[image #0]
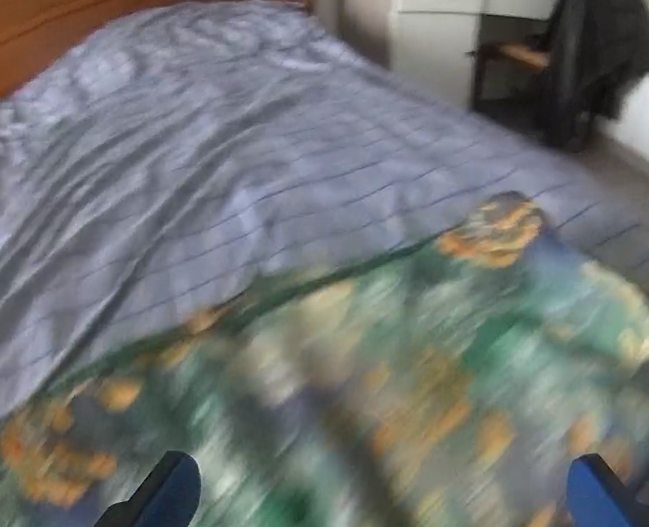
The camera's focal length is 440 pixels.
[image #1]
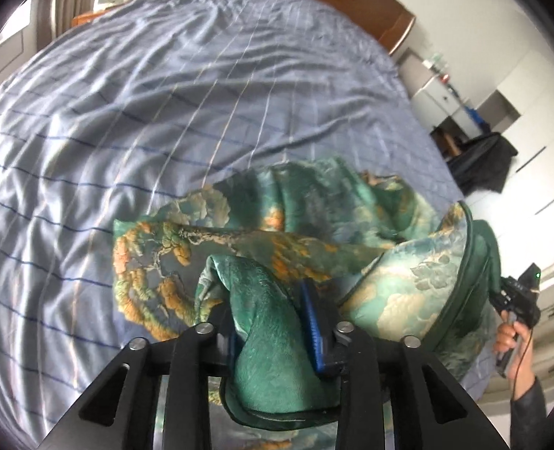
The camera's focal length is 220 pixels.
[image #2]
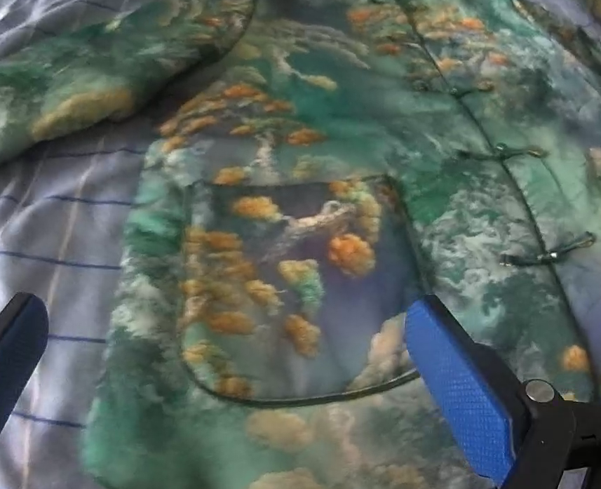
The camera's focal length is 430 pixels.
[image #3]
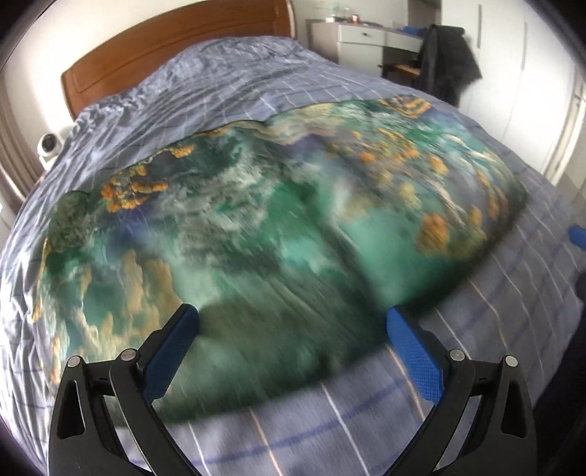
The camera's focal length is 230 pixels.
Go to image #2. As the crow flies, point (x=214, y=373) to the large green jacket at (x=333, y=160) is 165 mm.
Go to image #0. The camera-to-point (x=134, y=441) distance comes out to 255 mm.
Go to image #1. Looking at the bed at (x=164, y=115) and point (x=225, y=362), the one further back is the bed at (x=164, y=115).
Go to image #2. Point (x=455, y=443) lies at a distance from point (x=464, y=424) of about 139 mm.
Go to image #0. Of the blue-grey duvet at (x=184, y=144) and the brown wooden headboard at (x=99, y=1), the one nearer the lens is the blue-grey duvet.
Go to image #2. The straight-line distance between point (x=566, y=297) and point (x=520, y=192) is 86 mm.
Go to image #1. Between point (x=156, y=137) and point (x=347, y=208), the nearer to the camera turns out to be point (x=156, y=137).
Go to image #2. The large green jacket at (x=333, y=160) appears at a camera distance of 294 mm.
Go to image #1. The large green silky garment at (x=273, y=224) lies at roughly 221 mm from the camera.
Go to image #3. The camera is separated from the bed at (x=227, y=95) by 516 mm.
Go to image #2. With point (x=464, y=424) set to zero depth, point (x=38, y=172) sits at 201 mm.
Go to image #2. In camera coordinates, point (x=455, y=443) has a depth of 198 mm.
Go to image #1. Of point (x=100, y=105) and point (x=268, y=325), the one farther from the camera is point (x=100, y=105).
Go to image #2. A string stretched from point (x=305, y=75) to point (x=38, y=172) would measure 239 mm.
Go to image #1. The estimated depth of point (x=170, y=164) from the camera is 219 mm.
